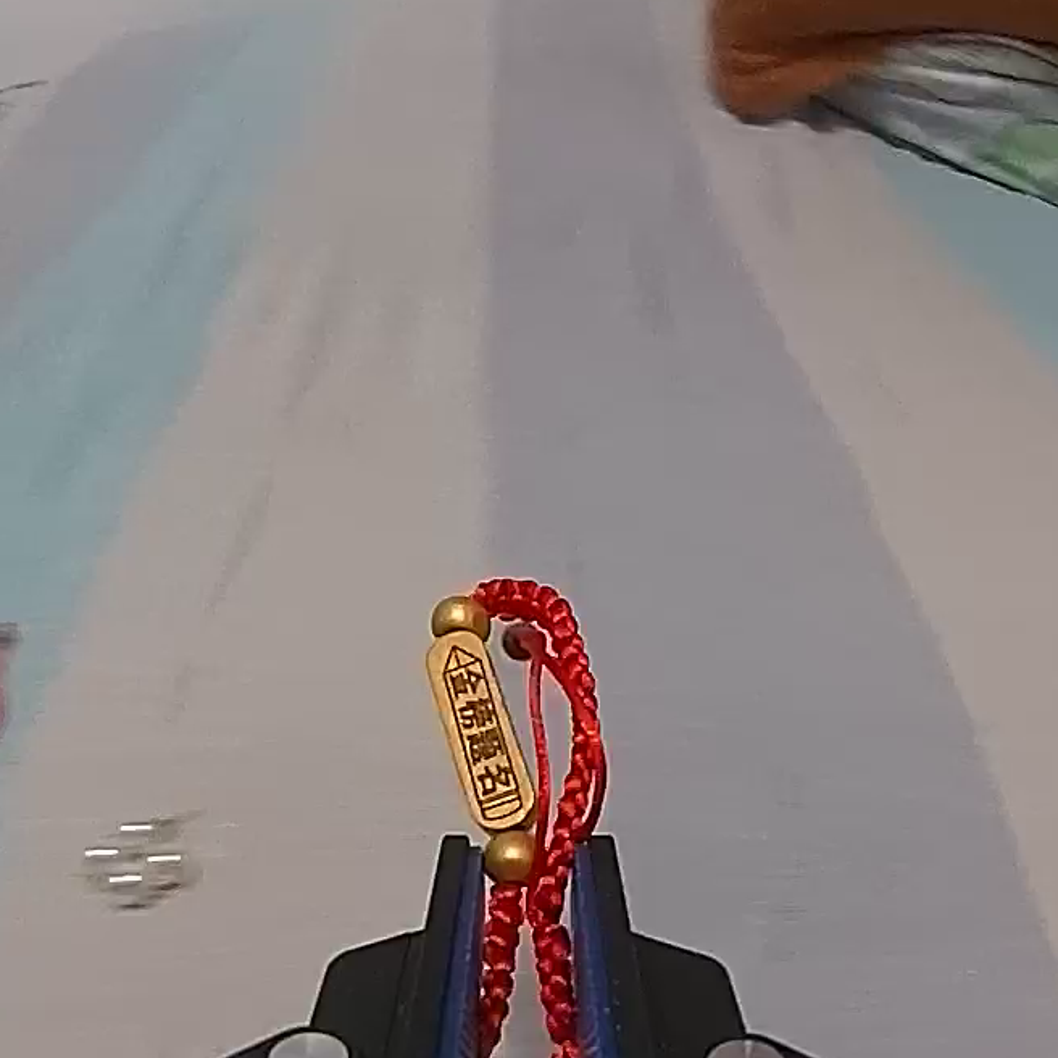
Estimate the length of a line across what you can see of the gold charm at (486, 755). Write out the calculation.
Real span ~ 2.8 cm
Edges: (446, 632), (511, 828)
Apparent span = sqrt((511 - 446)**2 + (828 - 632)**2) = 206 px
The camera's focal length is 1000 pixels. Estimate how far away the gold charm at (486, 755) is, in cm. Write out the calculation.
Depth = focal length * real span / apparent span = 1000 * 2.8 / 206 = 13.6 cm
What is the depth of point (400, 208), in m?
0.58
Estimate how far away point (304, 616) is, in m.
0.33
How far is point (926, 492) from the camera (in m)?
0.37
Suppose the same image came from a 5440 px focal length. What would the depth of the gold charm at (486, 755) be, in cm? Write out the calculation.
Depth = focal length * real span / apparent span = 5440 * 2.8 / 206 = 73.9 cm
